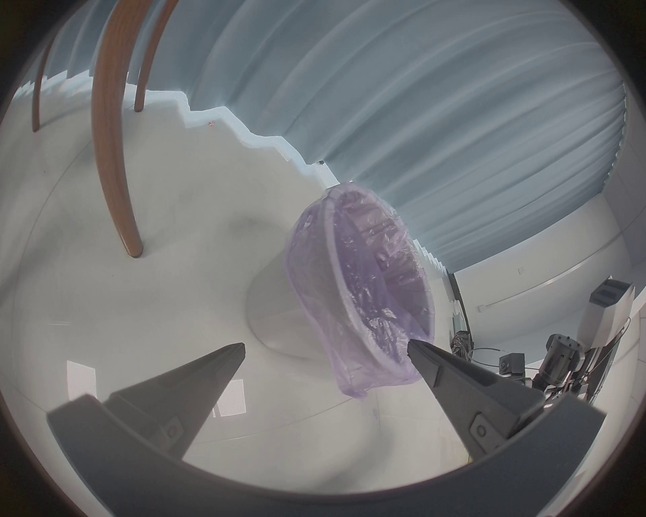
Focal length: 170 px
From the camera's point of view, is the spot at pixel <453, 135> more than 20 centimeters away?

yes

From the camera's point of view, is the spot at pixel <421, 120> more than 27 centimeters away?

yes

From the camera's point of view, is the spot at pixel <319, 223> more than 8 centimeters away?

yes

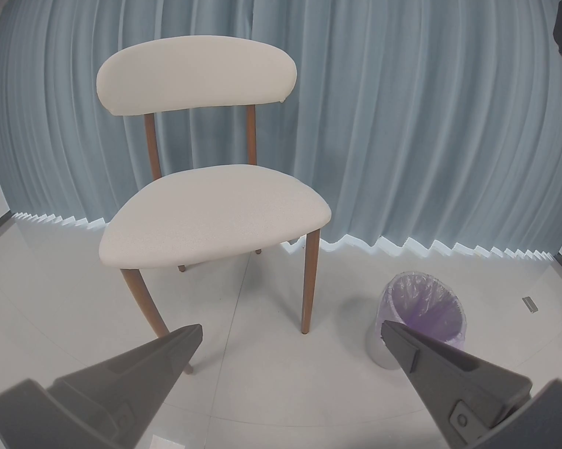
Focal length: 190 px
From the camera's point of view, is the spot at pixel <120, 301> more than 100 centimeters away?

no

From the camera's point of view, is the spot at pixel <261, 85> more than 30 centimeters away?

yes

From the camera's point of view, is the spot at pixel <190, 304> more than 35 centimeters away?

yes

